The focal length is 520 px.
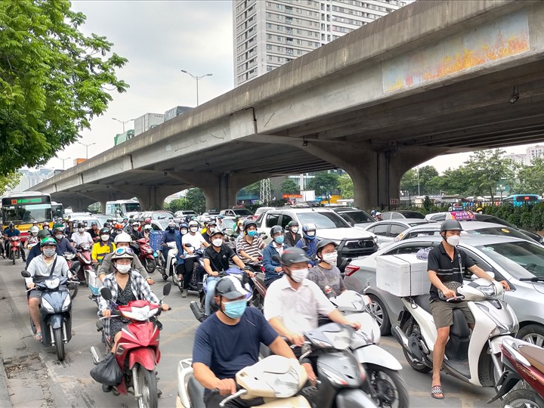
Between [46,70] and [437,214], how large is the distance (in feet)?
40.0

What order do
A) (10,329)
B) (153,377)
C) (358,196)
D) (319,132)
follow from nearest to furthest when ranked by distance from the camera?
(153,377)
(10,329)
(319,132)
(358,196)

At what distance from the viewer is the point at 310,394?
3.73 meters

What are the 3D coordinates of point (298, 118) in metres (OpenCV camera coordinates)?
(1.12, -3.64, 21.97)

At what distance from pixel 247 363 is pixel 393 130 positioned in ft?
79.9

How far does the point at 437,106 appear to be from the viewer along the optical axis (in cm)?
1957

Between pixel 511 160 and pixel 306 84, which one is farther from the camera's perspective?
pixel 511 160

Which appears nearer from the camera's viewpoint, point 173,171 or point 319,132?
point 319,132

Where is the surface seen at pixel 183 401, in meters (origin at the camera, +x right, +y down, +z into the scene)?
(-0.65, 1.45, 3.86)

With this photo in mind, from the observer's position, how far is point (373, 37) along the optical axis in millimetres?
16379

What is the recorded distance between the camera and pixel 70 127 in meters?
15.8

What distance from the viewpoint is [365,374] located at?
3717mm

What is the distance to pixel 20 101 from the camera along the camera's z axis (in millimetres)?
10230

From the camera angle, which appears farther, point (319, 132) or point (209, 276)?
point (319, 132)

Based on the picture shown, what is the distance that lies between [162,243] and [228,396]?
11.0 m

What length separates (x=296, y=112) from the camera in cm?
2202

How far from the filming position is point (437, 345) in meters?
5.12

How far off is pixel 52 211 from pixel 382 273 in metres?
23.1

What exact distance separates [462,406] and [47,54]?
9.91 m

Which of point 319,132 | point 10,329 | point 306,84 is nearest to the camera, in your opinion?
point 10,329

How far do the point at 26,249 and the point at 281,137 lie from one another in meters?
13.4

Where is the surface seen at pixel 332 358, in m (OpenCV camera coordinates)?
(0.45, 1.13, 3.76)

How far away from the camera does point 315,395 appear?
374 cm
